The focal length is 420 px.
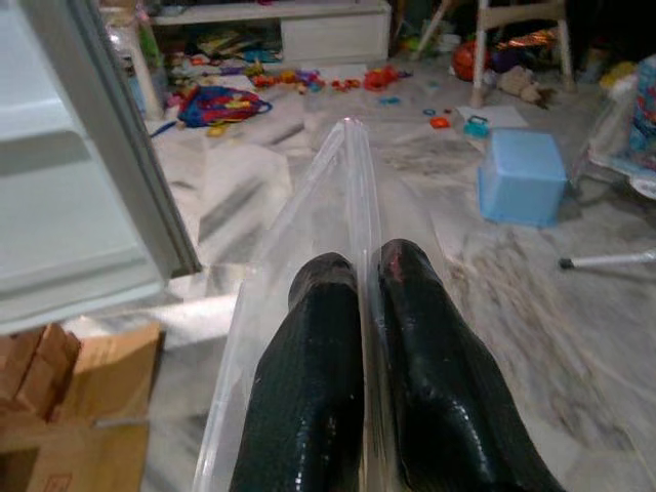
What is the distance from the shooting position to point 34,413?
85.4 cm

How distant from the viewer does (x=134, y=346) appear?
98.9 centimetres

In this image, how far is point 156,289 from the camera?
0.70m

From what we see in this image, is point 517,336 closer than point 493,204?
Yes

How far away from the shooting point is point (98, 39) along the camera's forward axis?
0.52 meters

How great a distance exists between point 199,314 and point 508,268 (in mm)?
858

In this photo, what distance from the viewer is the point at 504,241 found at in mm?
1249

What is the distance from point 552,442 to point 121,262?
898 mm

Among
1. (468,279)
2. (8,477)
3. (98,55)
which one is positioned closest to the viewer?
(98,55)

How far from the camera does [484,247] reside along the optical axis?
4.044ft

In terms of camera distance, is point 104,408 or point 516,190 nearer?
point 104,408

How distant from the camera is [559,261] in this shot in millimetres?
1187

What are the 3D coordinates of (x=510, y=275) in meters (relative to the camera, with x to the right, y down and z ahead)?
(0.501, 0.098, 1.153)

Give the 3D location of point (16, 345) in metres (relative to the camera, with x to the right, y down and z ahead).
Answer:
(-0.619, 0.209, 0.812)

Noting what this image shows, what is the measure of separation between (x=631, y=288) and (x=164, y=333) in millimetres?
1232

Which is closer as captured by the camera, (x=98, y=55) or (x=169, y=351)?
(x=98, y=55)

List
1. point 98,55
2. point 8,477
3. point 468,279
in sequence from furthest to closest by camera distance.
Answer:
point 468,279
point 8,477
point 98,55

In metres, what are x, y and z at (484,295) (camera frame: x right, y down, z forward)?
(0.408, 0.148, 1.104)

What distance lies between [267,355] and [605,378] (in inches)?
43.63

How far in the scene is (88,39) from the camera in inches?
19.71

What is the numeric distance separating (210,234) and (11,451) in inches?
27.16

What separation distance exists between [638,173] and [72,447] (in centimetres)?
157.6

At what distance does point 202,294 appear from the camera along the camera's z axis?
1.12 meters
